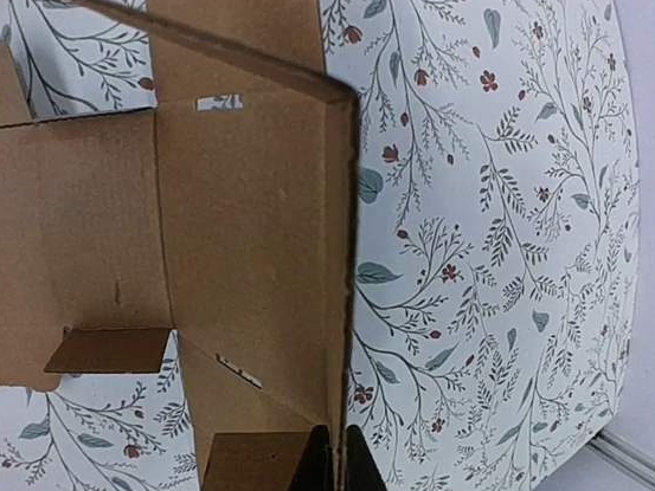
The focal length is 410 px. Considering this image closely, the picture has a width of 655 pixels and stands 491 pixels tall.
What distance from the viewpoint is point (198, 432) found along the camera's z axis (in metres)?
0.232

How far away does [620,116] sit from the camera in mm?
329

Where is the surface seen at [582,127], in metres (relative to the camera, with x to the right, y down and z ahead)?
(0.232, -0.106, 0.307)

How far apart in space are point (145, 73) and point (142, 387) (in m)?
0.180

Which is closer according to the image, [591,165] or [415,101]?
[415,101]

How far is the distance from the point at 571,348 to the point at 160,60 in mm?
442

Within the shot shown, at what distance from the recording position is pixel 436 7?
0.233 metres

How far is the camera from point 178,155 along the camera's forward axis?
0.583 feet

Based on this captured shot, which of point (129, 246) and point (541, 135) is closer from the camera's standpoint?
point (129, 246)

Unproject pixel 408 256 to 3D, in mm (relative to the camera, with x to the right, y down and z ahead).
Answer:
(53, 7, 264)

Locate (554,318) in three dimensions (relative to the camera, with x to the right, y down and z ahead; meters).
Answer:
(0.218, 0.072, 0.342)

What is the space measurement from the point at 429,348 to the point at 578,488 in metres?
0.439

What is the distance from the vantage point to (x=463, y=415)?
322mm

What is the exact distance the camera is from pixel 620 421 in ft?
1.529

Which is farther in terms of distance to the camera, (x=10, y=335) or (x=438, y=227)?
(x=438, y=227)

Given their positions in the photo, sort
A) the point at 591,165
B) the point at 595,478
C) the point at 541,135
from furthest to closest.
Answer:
1. the point at 595,478
2. the point at 591,165
3. the point at 541,135

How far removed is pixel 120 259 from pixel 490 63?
27.3 cm

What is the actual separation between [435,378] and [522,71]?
250 mm

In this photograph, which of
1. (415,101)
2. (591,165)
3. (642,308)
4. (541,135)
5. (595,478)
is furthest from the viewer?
(595,478)

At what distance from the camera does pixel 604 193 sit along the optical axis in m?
0.338

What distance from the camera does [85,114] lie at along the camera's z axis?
176 mm

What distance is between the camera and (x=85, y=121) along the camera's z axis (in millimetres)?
169

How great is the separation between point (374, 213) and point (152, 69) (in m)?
0.155
